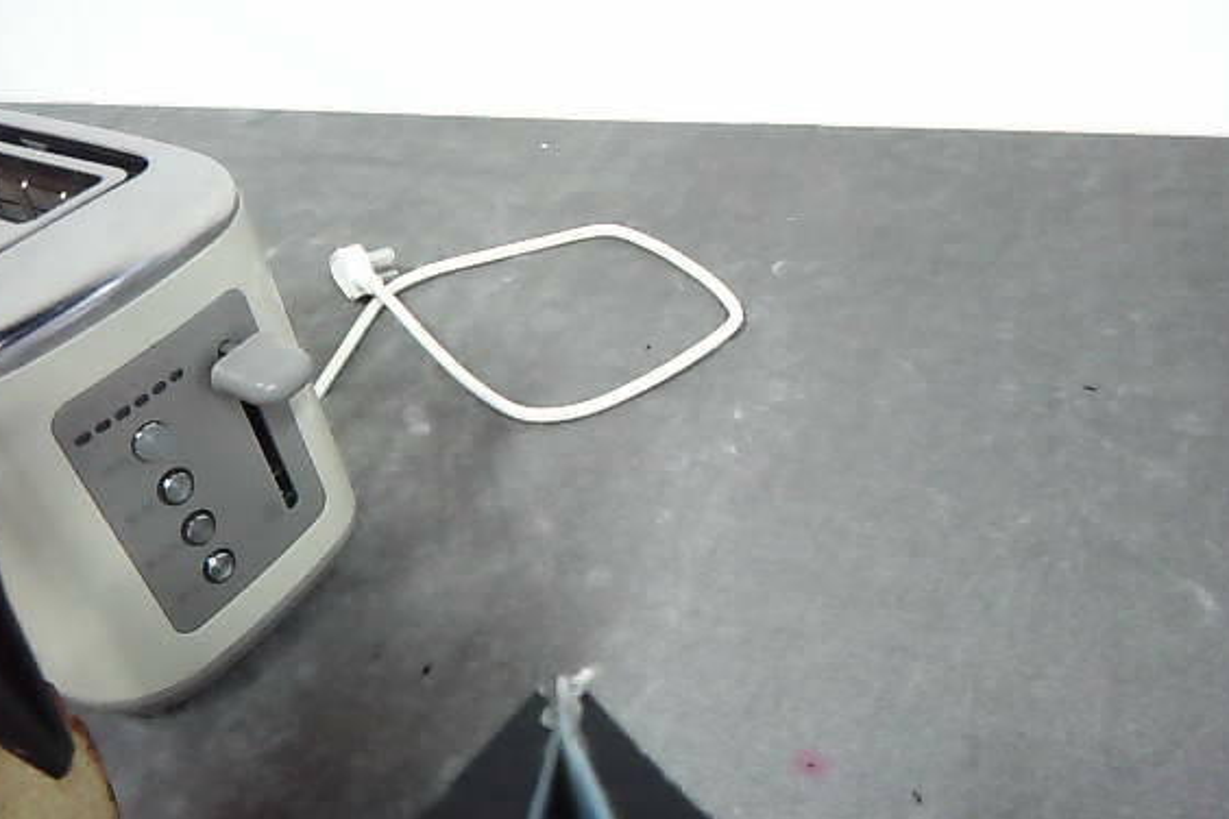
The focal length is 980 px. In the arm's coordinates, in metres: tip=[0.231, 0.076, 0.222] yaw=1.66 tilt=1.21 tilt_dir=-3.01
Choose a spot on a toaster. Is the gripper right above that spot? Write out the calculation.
Toaster: pixel (151, 456)
Spot straight below the gripper: below the picture
Gap right in the picture ≈ -0.152 m
Gap up in the picture ≈ 0.178 m
Picture right, in the arm's axes = (cos(yaw), sin(yaw)) = (cos(1.66), sin(1.66)) = (-0.089, 0.996)
Picture up, in the arm's axes = (-sin(yaw), cos(yaw)) = (-0.996, -0.089)
Move = gap right × picture right + gap up × picture up = -0.152 × (-0.089, 0.996) + 0.178 × (-0.996, -0.089) = (-0.164, -0.167) m
Target = tip + move = (0.231, 0.076) + (-0.164, -0.167) = (0.067, -0.091) m
Length of the move = √((-0.164)² + (-0.167)²) = 0.234 m
Lined up (within 0.02 m)? 0.234 ≥ 0.02, so no
